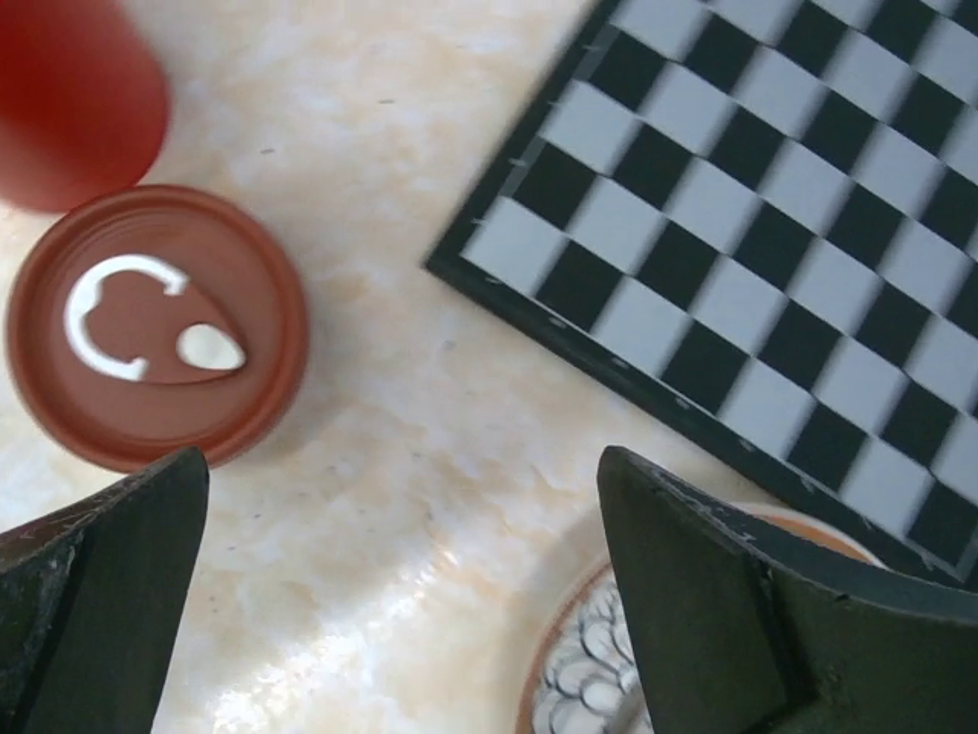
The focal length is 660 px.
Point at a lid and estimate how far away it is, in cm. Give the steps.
Position in the image: (156, 314)
Edges: (6, 335), (307, 319)
Size in pixels = sqrt((307 - 6)**2 + (335 - 319)**2) = 301 px
True size ~ 11.2 cm
Distance = focal length * true size / size in pixels = 660 * 11.2 / 301 = 24.6 cm
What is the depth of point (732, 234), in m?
0.322
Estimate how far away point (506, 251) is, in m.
0.312
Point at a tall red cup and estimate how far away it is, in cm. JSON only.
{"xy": [17, 83], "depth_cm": 21.8}
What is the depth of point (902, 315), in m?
0.325
